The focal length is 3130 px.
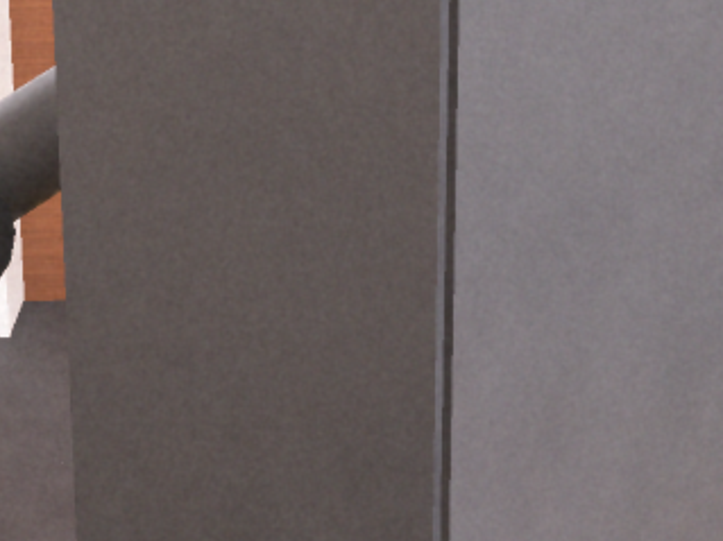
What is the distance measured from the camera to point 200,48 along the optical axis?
98.0cm

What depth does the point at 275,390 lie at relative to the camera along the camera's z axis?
1.013 meters

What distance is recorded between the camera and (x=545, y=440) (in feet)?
3.375

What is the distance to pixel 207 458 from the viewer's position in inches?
41.08

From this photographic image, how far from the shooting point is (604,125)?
39.59 inches
